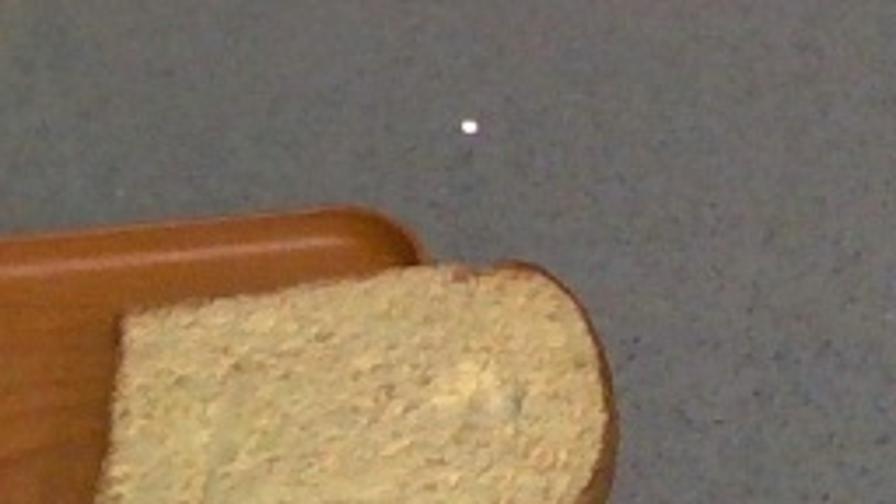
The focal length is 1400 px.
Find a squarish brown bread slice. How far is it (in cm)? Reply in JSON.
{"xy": [337, 456], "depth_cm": 37.1}
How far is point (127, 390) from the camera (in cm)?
40.3
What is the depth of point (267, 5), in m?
0.623
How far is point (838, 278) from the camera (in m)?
0.467
